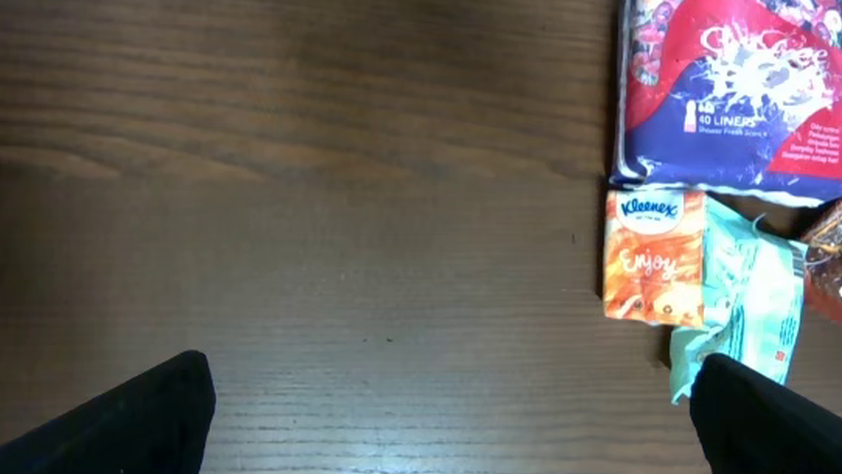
- in the cam frame, jaws up or down toward the purple liner pack at pixel column 734, row 83
- up
- how much to nudge the hand left or right for the teal packet at pixel column 754, row 261
- right by 17.4 cm
- Estimate how much forward motion is left before the fingertips draw even with the purple liner pack at pixel column 734, row 83.
- roughly 19.5 cm
